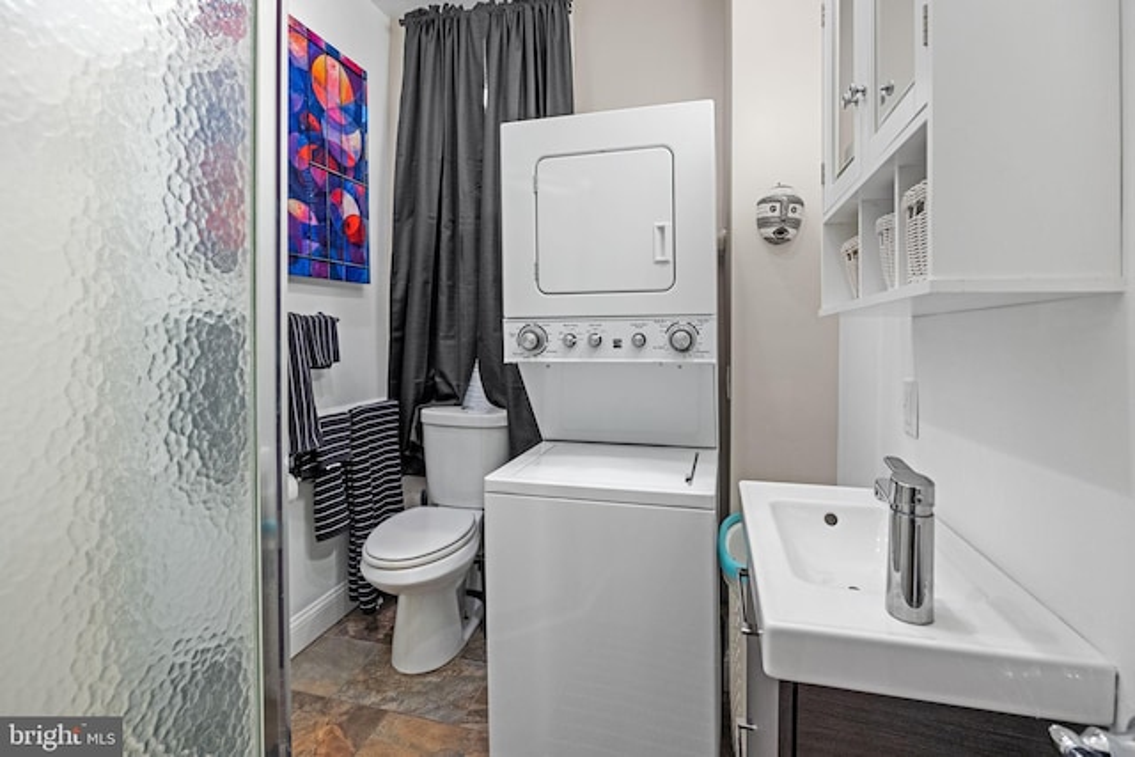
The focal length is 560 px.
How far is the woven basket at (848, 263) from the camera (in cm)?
123.4
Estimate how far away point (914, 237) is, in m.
0.787
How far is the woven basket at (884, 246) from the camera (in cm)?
97.7
